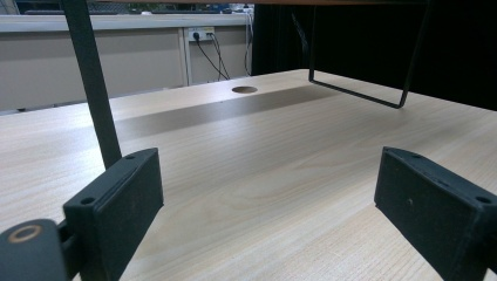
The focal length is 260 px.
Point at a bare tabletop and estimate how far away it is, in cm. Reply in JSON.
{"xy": [264, 153], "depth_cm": 31.4}
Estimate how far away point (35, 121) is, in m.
0.374
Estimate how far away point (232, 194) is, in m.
0.243
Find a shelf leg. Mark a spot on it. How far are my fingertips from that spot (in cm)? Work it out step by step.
Where the fingertips would meet: at (270, 157), depth: about 11.4 cm
Shelf leg: at (94, 88), depth: about 19.0 cm
Ahead = object depth - fingertip depth = 19.0 - 11.4 = 7.6 cm
Right of the fingertips: about -12.5 cm
Down from the fingertips: about -4.7 cm
Total distance = sqrt(ahead^2 + right^2 + down^2) = sqrt(7.6^2 + (-12.5)^2 + (-4.7)^2) = 15.4 cm
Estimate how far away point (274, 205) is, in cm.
23.1
